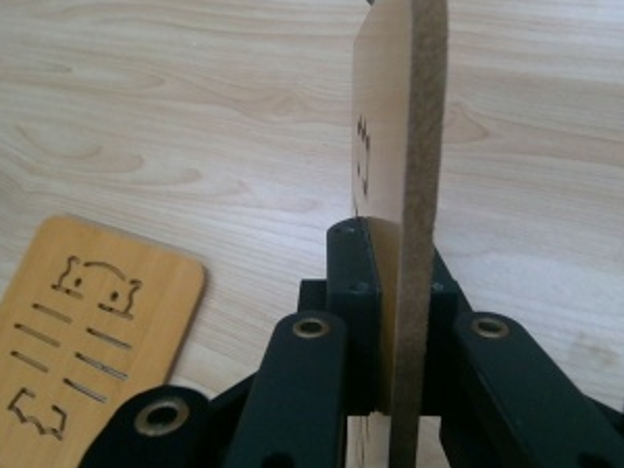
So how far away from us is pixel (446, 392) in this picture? 0.076 m
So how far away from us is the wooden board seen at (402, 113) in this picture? 0.058 m
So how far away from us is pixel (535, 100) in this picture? 0.231 m
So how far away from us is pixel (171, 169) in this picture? 0.301 m
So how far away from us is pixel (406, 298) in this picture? 0.062 m
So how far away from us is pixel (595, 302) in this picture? 0.193 m
